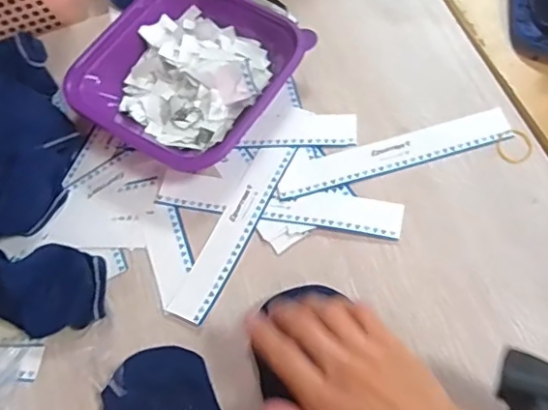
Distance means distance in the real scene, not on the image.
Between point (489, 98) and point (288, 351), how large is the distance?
307 millimetres

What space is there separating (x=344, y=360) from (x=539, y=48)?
0.370 meters

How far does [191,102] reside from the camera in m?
0.533

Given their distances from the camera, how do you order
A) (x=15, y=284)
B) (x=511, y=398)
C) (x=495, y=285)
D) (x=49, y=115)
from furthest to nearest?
(x=49, y=115) > (x=15, y=284) > (x=495, y=285) > (x=511, y=398)

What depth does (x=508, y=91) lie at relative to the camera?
496 mm

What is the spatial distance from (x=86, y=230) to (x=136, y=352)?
0.127 m

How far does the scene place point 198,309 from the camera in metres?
0.460

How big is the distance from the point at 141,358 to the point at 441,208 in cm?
27.2

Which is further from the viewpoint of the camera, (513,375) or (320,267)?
(320,267)

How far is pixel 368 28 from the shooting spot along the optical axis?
0.560 meters

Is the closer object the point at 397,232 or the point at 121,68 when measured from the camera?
the point at 397,232

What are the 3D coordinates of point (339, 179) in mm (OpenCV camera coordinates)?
(60, -23, 489)

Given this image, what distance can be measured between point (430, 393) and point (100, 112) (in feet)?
1.301

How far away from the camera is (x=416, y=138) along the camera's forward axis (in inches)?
19.43

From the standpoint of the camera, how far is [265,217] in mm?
484

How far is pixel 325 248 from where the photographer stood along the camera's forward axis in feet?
1.518

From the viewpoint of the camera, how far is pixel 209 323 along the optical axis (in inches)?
17.88

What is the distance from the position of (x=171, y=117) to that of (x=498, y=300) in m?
0.332

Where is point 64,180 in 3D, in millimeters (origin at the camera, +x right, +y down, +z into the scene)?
(-188, -24, 534)

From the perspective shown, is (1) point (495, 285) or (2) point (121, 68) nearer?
(1) point (495, 285)

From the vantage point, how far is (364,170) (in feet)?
1.601

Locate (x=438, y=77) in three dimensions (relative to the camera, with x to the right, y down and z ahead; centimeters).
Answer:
(16.2, -12.5, 51.8)

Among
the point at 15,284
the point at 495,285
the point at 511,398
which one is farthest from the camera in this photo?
the point at 15,284
